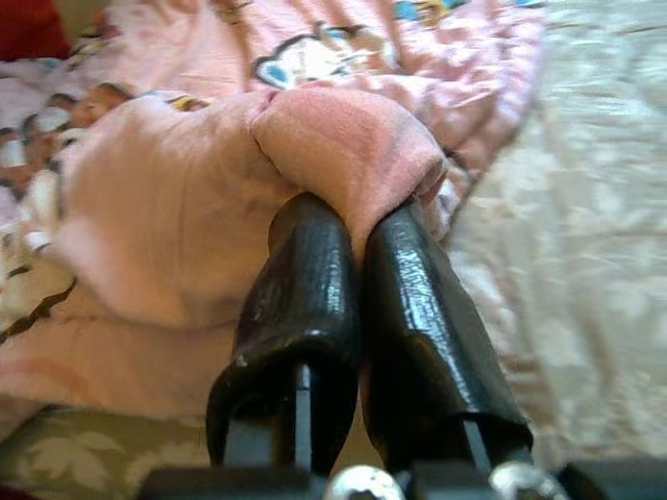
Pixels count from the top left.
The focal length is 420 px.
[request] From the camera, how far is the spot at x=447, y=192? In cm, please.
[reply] 40.1 cm.
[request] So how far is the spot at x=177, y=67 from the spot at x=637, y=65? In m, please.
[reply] 0.572 m.
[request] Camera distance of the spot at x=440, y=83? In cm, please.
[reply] 41.0 cm.
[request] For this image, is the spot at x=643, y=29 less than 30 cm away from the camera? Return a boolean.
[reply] False
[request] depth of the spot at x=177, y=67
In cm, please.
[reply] 53.3 cm.
